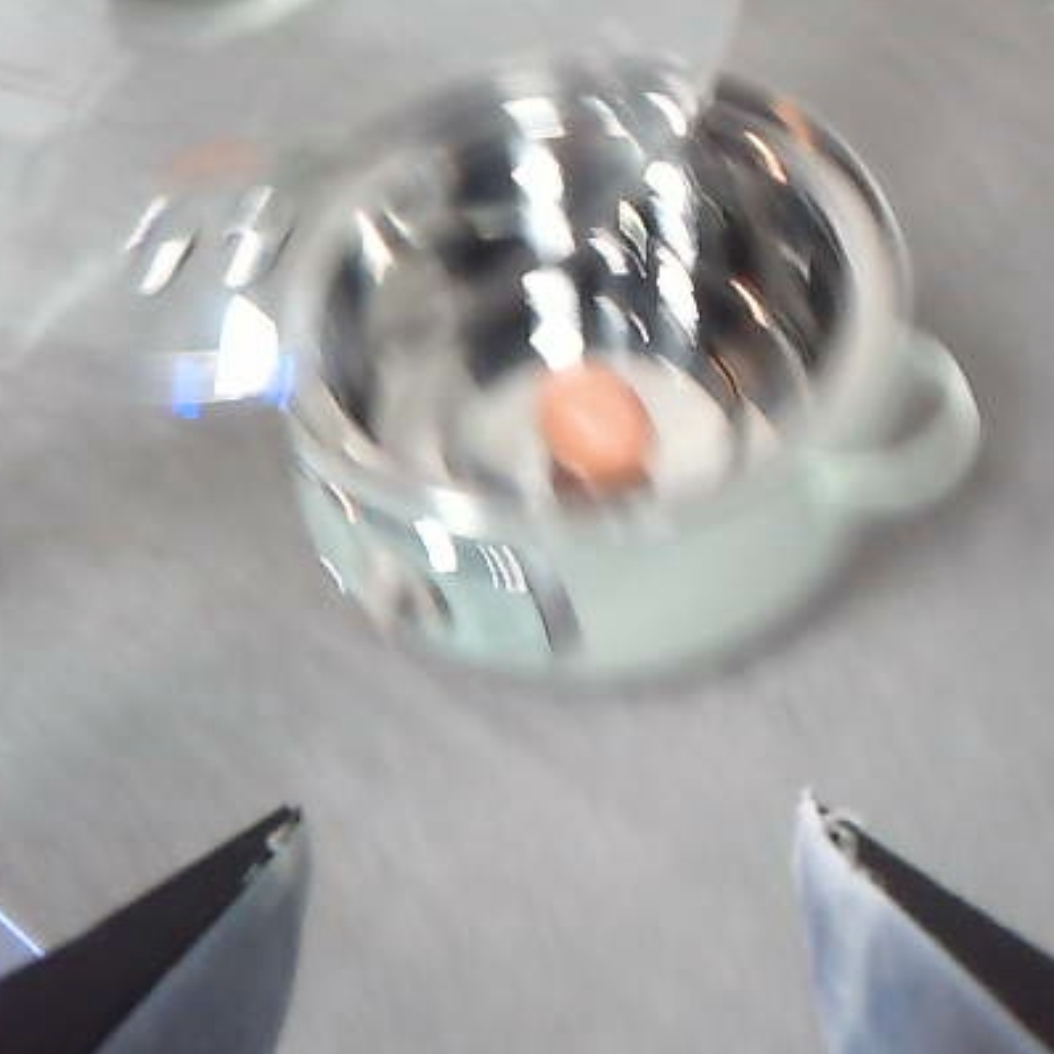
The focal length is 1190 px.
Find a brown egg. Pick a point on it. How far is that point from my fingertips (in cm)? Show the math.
Where the fingertips would meet: at (584, 892), depth ≈ 12.3 cm
Brown egg: at (597, 430), depth ≈ 48.5 cm
Forward = object depth - fingertip depth = 48.5 - 12.3 = 36.2 cm
Right of the fingertips ≈ 0.8 cm
Down from the fingertips ≈ -10.1 cm
Straight-line distance = √(forward² + right² + down²) = √(36.2² + 0.8² + (-10.1)²) = 37.6 cm
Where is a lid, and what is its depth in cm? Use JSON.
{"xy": [96, 152], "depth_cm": 70.1}
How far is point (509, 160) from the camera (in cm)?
48.2
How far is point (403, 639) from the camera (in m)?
0.52
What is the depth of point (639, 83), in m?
0.46
